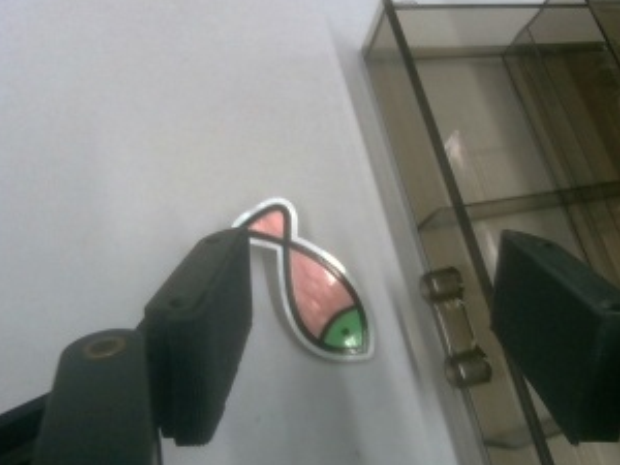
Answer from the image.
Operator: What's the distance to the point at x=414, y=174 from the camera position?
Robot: ~154 mm.
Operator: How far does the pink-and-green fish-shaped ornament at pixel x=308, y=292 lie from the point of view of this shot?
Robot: ~138 mm.
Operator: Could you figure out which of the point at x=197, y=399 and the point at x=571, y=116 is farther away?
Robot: The point at x=571, y=116.
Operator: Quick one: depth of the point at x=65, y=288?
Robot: ~129 mm.
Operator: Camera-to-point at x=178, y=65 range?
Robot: ~161 mm.
